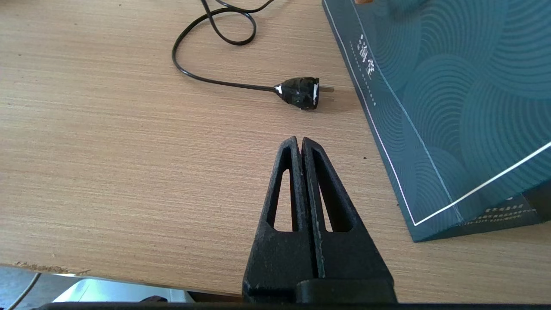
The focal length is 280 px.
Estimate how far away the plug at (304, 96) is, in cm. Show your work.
Real size ≈ 3.0 cm
Edge pixels: (304, 77), (304, 109)
Size in the image = 109 - 77 = 32 px
Depth = focal length * real size / size in the image = 280 * 3.0 / 32 = 26.2 cm
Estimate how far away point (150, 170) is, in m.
0.241
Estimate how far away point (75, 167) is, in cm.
24.2
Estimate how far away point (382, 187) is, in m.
0.238
